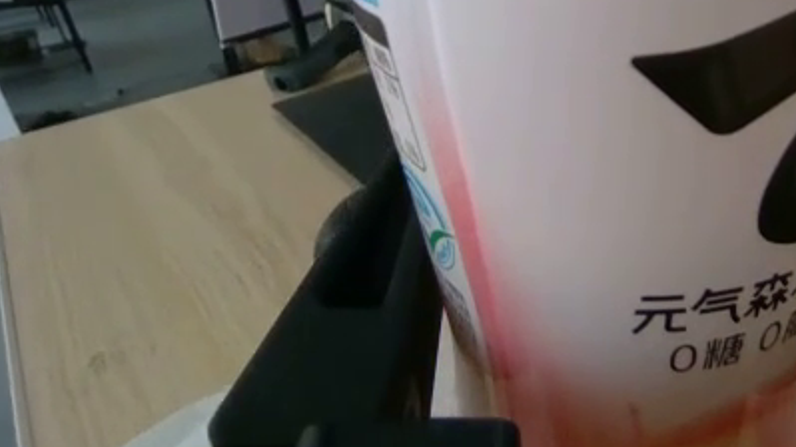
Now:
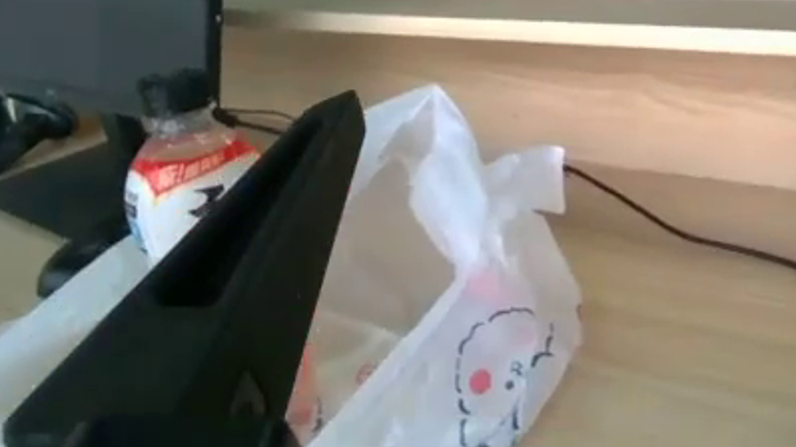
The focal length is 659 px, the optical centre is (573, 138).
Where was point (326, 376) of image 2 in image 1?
out of view
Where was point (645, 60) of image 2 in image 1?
out of view
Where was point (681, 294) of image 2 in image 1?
out of view
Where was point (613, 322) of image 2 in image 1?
out of view
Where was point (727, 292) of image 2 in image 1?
out of view
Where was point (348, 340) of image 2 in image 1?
out of view
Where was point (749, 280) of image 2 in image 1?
out of view
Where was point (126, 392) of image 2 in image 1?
on the gripper
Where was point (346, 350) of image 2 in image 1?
out of view
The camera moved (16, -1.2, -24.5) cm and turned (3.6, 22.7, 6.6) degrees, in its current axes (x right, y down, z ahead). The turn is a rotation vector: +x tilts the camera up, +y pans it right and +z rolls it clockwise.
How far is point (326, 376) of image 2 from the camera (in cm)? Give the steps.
Match in image 1: out of view, so can't triangulate
Depth ≈ 41.6 cm
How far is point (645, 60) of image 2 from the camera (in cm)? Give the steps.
Match in image 1: out of view, so can't triangulate
Depth ≈ 59.7 cm
